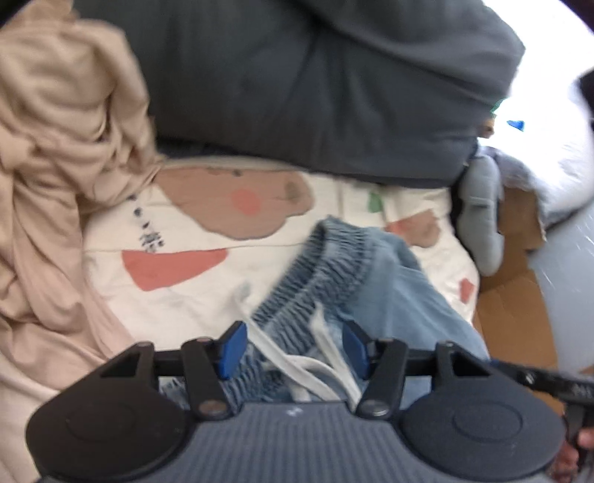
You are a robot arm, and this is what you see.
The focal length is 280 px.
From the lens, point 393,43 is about 24.5 cm away.
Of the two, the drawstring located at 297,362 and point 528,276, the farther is point 528,276.
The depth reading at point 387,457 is 4.1 cm.
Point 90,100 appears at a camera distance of 11.7 cm.
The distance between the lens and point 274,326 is 21.1 cm.
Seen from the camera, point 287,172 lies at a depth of 35.2 cm.
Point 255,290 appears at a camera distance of 24.6 cm.
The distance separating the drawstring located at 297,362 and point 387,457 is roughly 15.8 cm.
